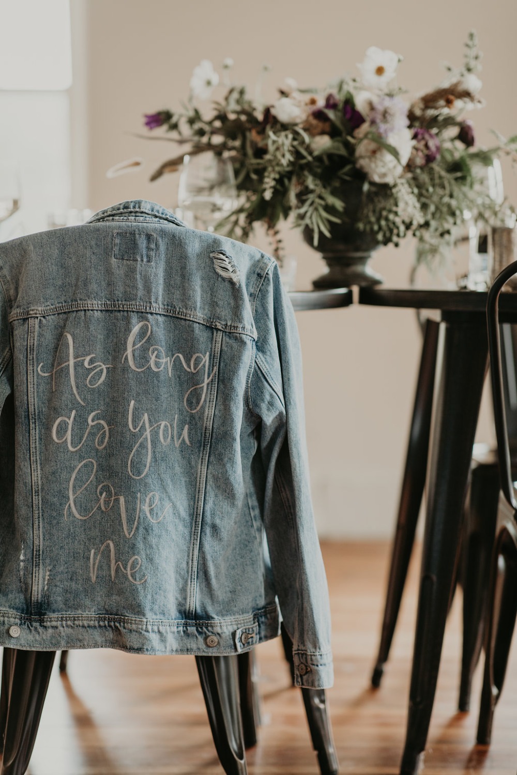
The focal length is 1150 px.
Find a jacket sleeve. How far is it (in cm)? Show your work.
Pixel: (290, 484)
Edge pixels: (269, 267), (312, 686)
Size in pixels = sqrt((312 - 269)^2 + (686 - 267)^2) = 421 px
True size ≈ 63.0 cm
Distance from the camera = focal length * true size / size in pixels = 1150 * 63.0 / 421 = 172.1 cm
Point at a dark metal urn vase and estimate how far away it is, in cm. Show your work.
Pixel: (346, 249)
Edge pixels: (344, 287), (349, 186)
Size in pixels = sqrt((349 - 344)^2 + (287 - 186)^2) = 101 px
True size ≈ 20.0 cm
Distance from the camera = focal length * true size / size in pixels = 1150 * 20.0 / 101 = 227.7 cm
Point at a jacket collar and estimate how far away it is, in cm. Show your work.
Pixel: (136, 213)
Edge pixels: (92, 215), (182, 221)
Size in pixels = sqrt((182 - 92)^2 + (221 - 215)^2) = 90 px
True size ≈ 13.1 cm
Distance from the camera = focal length * true size / size in pixels = 1150 * 13.1 / 90 = 167.4 cm
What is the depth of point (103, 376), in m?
1.66
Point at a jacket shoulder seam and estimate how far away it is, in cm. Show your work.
Pixel: (130, 308)
Edge pixels: (14, 311), (254, 331)
Size in pixels = sqrt((254 - 14)^2 + (331 - 311)^2) = 241 px
True size ≈ 34.4 cm
Distance from the camera = focal length * true size / size in pixels = 1150 * 34.4 / 241 = 164.1 cm
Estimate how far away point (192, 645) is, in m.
1.67
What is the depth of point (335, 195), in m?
2.18
